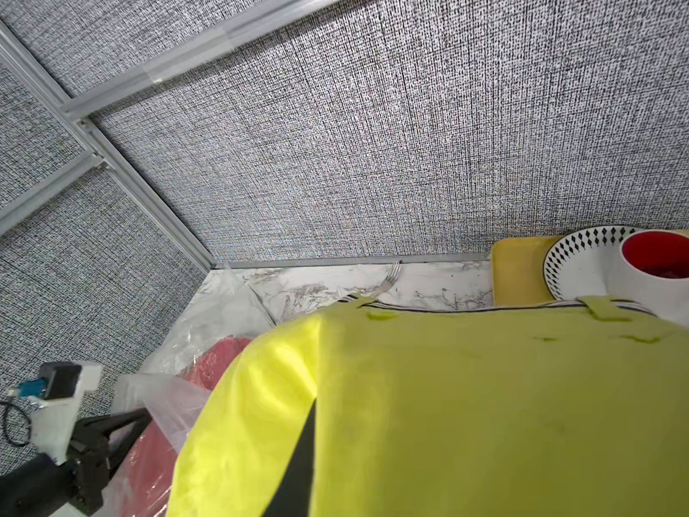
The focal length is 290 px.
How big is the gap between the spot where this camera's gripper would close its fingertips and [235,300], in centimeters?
74.5

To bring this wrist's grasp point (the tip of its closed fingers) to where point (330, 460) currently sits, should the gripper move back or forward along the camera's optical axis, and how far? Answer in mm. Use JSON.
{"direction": "back", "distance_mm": 26}

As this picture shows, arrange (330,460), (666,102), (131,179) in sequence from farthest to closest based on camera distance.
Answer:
(131,179) → (666,102) → (330,460)

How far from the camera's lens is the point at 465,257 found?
23.32 inches

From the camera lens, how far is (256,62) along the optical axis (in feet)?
1.553

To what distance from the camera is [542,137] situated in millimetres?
397

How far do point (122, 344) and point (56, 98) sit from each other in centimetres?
53.6

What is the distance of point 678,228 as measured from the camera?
414 millimetres

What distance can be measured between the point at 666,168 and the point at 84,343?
1.100 meters

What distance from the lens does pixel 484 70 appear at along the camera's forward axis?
37.6 cm

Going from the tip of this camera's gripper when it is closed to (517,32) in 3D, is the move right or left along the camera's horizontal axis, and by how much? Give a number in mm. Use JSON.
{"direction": "right", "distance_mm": 208}

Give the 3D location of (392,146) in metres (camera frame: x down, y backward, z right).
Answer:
(-0.180, -0.490, 0.083)

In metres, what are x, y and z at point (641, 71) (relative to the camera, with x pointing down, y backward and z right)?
(-0.198, -0.320, 0.339)

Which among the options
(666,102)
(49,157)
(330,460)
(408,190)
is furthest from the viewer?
(49,157)

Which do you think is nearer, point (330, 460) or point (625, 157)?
point (330, 460)

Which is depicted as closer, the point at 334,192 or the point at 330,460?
the point at 330,460

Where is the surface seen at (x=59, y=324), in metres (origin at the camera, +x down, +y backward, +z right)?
(0.132, -0.636, -0.617)

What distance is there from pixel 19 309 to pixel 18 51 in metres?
0.470

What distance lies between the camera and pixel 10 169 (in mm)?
570

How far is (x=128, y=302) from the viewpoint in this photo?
758 mm

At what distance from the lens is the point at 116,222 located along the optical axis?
0.735 m

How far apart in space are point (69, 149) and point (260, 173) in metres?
0.436

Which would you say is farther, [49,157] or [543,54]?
[49,157]

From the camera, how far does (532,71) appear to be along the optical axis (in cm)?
35.7

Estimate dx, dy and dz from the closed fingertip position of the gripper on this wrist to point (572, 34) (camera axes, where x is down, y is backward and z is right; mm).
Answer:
(-288, -226, 261)

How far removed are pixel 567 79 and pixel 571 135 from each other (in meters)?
0.069

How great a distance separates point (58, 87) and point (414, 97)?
0.741 m
